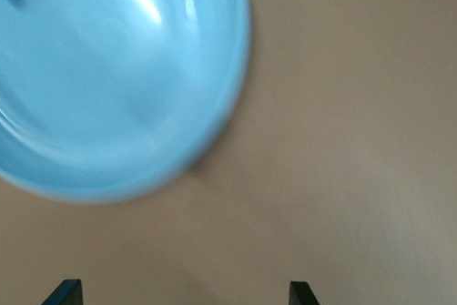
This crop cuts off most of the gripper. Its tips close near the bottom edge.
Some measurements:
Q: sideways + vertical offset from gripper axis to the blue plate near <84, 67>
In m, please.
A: 0.067 m to the left and 0.120 m up
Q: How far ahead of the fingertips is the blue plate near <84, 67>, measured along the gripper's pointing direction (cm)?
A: 6.7 cm
